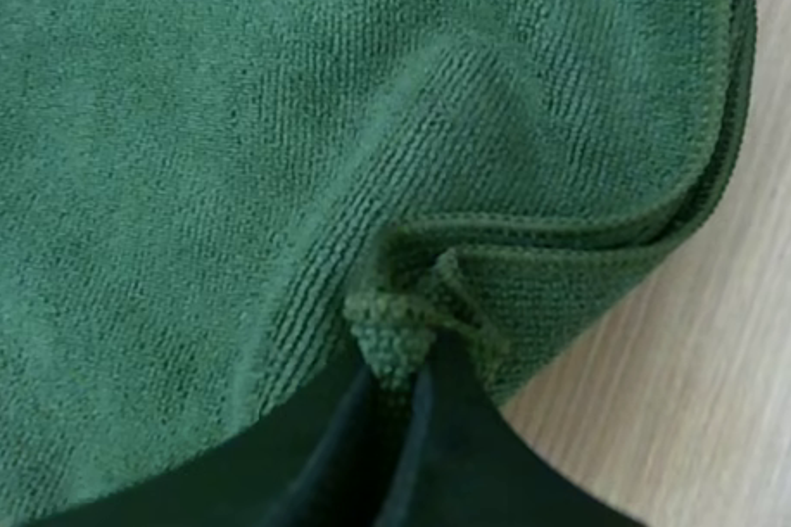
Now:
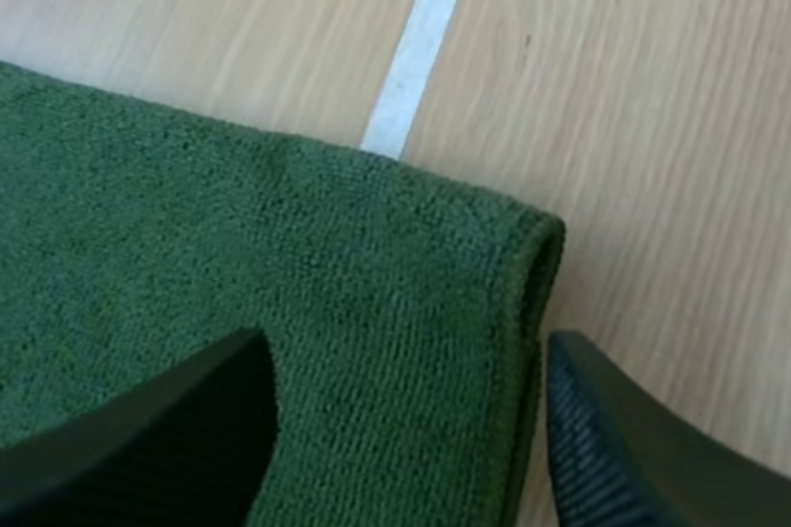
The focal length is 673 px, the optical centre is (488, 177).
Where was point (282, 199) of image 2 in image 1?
moved
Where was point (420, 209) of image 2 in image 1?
moved
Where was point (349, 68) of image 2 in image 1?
out of view
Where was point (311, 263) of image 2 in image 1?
moved
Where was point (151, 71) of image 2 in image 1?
out of view
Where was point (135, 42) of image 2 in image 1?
out of view
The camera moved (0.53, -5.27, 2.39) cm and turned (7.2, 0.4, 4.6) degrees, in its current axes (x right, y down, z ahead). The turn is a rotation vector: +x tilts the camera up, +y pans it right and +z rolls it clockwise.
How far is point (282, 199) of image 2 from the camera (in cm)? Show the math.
Match in image 1: it moved, so can't triangulate
Estimated depth: about 16.6 cm
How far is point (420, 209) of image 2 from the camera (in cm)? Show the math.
Match in image 1: it moved, so can't triangulate
Estimated depth: about 15.5 cm
